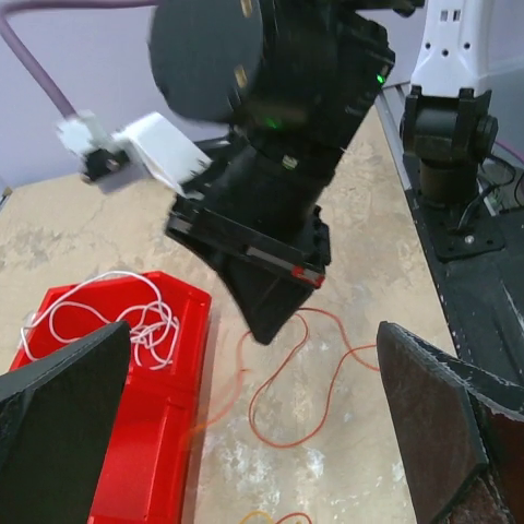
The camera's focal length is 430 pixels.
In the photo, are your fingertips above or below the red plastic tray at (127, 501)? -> Above.
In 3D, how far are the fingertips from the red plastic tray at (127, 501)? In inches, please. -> 12.8 in.
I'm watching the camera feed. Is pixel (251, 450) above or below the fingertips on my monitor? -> Below.
